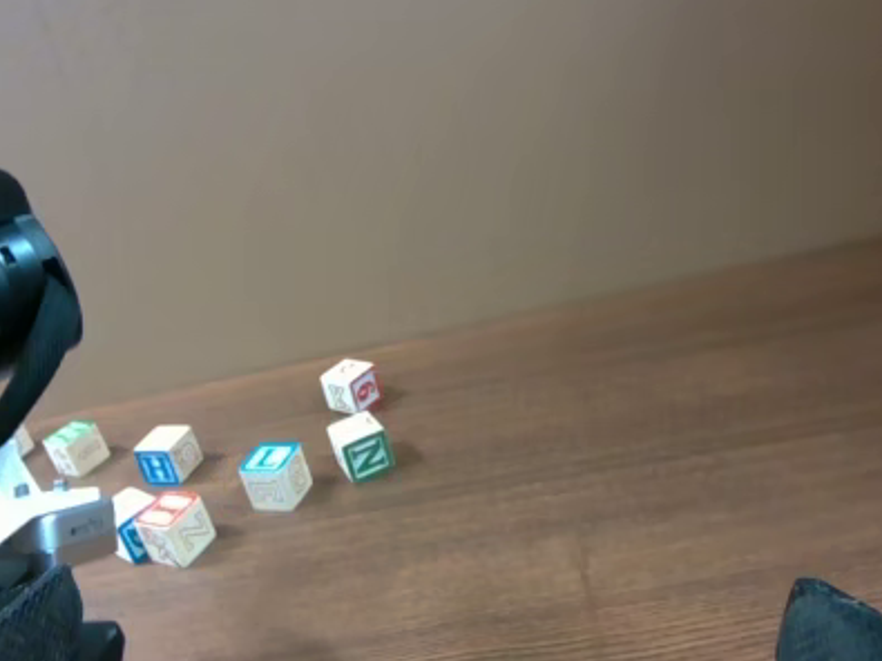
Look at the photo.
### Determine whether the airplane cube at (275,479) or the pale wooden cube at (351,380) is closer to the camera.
airplane cube

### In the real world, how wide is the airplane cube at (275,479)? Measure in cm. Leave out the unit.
3.9

